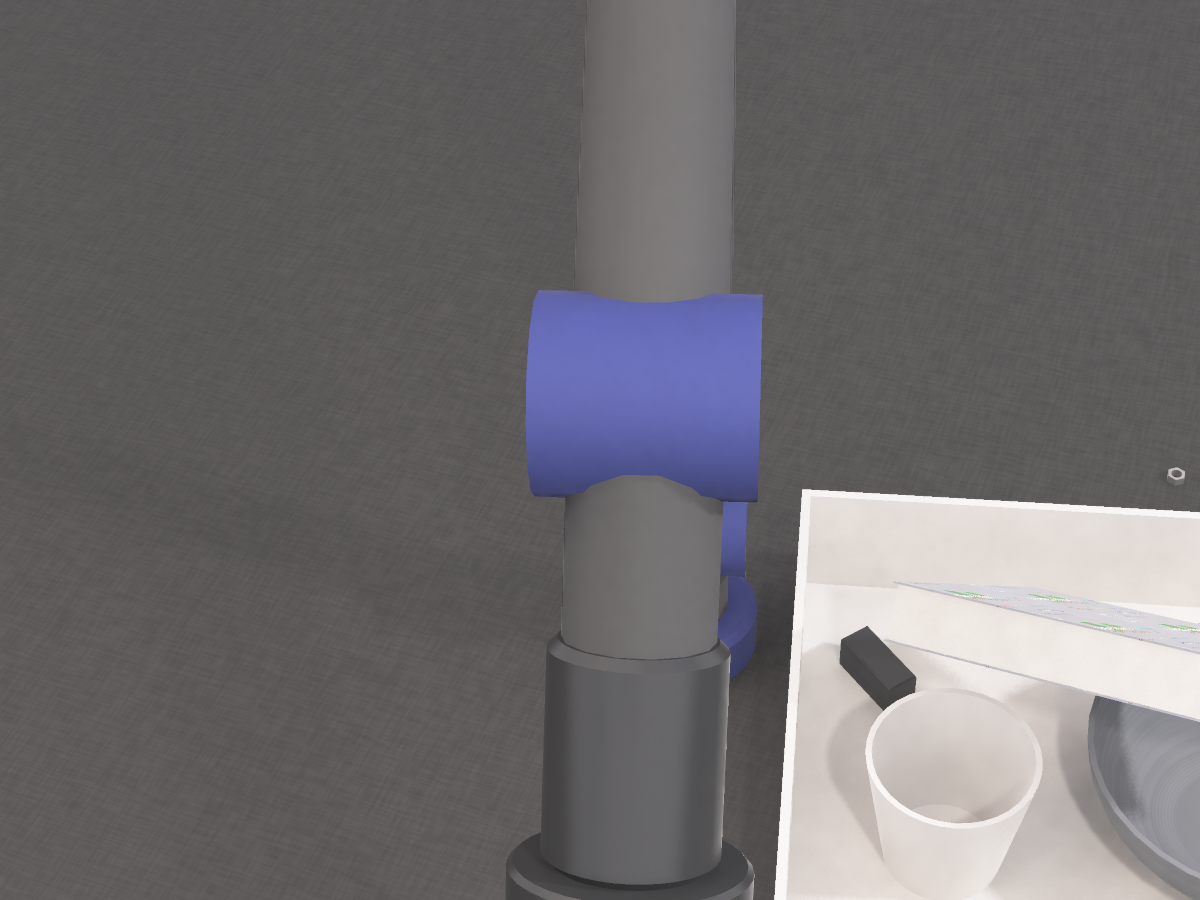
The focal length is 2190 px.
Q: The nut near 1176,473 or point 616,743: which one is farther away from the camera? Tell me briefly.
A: The nut near 1176,473, it's more distant.
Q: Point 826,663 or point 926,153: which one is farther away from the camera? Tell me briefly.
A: Point 926,153, it's more distant.
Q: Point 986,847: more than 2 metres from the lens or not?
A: No
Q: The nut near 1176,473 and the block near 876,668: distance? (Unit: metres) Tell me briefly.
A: The distance is about 0.26 metres.
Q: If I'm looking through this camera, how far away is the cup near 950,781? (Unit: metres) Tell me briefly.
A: Looks like 1.13 metres.
